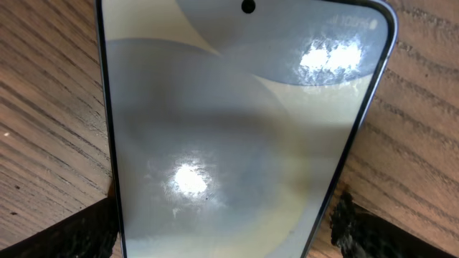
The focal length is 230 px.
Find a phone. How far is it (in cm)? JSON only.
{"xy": [241, 78], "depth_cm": 7.0}
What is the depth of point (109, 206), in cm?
8.9
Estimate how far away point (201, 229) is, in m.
0.098
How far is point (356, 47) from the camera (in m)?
0.066
